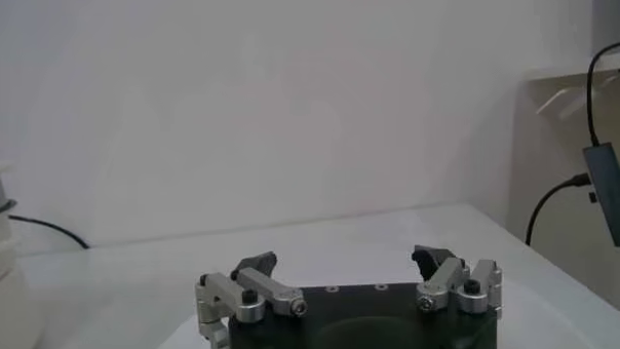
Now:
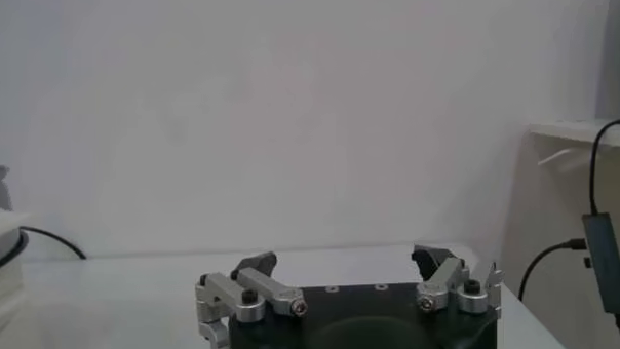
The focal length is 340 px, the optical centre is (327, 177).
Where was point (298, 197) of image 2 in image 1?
[293, 169]
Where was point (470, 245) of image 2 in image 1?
[472, 203]
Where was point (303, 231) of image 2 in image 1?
[302, 203]
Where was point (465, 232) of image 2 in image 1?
[467, 191]
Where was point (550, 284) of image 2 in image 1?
[560, 237]
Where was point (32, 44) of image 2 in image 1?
[15, 35]
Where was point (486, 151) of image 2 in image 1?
[481, 105]
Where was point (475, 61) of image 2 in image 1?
[461, 12]
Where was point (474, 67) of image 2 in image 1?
[461, 18]
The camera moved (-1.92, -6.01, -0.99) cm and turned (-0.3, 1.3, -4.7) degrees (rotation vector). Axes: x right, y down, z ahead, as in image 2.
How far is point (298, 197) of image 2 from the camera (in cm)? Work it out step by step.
Same point in image 1: (293, 169)
Lens distortion: small
Corrected for the turn = (293, 169) rotated by (0.3, -1.3, 4.7) degrees = (286, 164)
Shift in y = 164 - 197 = -33 px
Pixels from centre = 164 - 177 = -13 px
Depth = (focal length * move down - pixels from centre * move ahead) / shift = (340 * (-6.01) - (-13) * (-0.99)) / (-33) = (-2043.4 - 12.87) / (-33) = -2056.27 / (-33) = 62.3 cm
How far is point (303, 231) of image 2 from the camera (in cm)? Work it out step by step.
Same point in image 1: (302, 203)
Lens distortion: small
Corrected for the turn = (302, 203) rotated by (0.3, -1.3, 4.7) degrees = (292, 199)
Shift in y = 199 - 231 = -32 px
Pixels from centre = 199 - 177 = 22 px
Depth = (focal length * move down - pixels from centre * move ahead) / shift = (340 * (-6.01) - 22 * (-0.99)) / (-32) = (-2043.4 - (-21.78)) / (-32) = -2021.62 / (-32) = 63.2 cm
